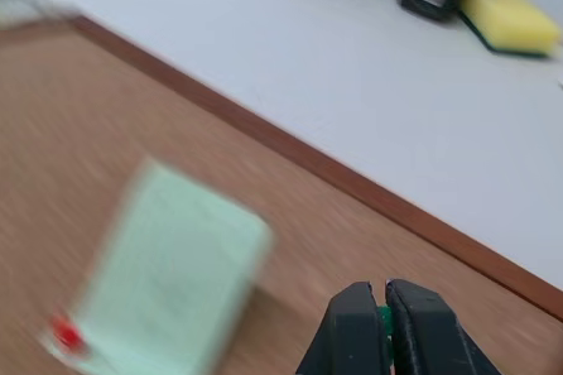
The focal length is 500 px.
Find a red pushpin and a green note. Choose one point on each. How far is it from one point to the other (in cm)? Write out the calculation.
Red pushpin: pixel (65, 331), depth ≈ 16.8 cm
Green note: pixel (160, 308), depth ≈ 17.6 cm
Difference across the image ≈ 3.1 cm
Depth difference = 17.6 - 16.8 = 0.8 cm
Total distance = √(difference across the image² + depth difference²) = √(3.1² + 0.8²) = 3.2 cm
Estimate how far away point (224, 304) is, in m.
0.18
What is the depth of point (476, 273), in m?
0.23
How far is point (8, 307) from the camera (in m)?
0.17
